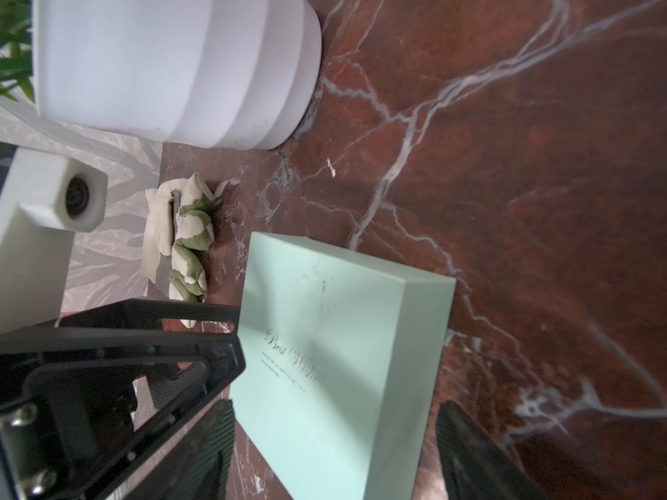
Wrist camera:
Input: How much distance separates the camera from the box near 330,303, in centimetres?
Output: 10.1 cm
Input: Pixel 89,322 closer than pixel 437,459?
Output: nope
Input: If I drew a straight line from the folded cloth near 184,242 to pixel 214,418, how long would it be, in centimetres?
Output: 25.4 cm
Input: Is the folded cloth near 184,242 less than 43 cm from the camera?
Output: yep
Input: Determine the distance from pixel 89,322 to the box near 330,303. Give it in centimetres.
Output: 13.0 cm
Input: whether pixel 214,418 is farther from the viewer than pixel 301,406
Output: nope
